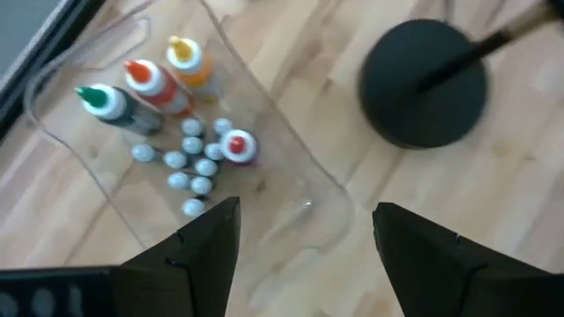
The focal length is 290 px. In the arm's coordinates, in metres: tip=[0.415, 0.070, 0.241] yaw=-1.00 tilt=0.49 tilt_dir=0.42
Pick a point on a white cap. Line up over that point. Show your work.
White cap: at (192, 207)
Going straight down, the gripper lands at: (278, 204)
Error right in the picture ≈ -0.093 m
Error up in the picture ≈ -0.003 m
Picture right, in the arm's axes = (cos(yaw), sin(yaw)) = (cos(-1.00), sin(-1.00)) = (0.540, -0.841)
Picture up, in the arm's axes = (-sin(yaw), cos(yaw)) = (0.841, 0.540)
Move = error right * picture right + error up * picture up = -0.093 * (0.540, -0.841) + (-0.003) * (0.841, 0.540) = (-0.053, 0.077) m
Target = tip + move = (0.415, 0.070) + (-0.053, 0.077) = (0.362, 0.147) m
Length of the move = sqrt((-0.053)^2 + 0.077^2) = 0.093 m
Lined up before the move (within 0.02 m)? 0.093 >= 0.02, so no
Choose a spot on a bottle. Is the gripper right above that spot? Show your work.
Bottle: at (108, 102)
Going straight down, the gripper lands at: (278, 204)
Error right in the picture ≈ -0.147 m
Error up in the picture ≈ 0.085 m
Picture right, in the arm's axes = (cos(yaw), sin(yaw)) = (cos(-1.00), sin(-1.00)) = (0.540, -0.841)
Picture up, in the arm's axes = (-sin(yaw), cos(yaw)) = (0.841, 0.540)
Move = error right * picture right + error up * picture up = -0.147 * (0.540, -0.841) + 0.085 * (0.841, 0.540) = (-0.008, 0.170) m
Target = tip + move = (0.415, 0.070) + (-0.008, 0.170) = (0.407, 0.240) m
Length of the move = sqrt((-0.008)^2 + 0.170^2) = 0.170 m
Lined up (within 0.02 m)? 0.170 >= 0.02, so no
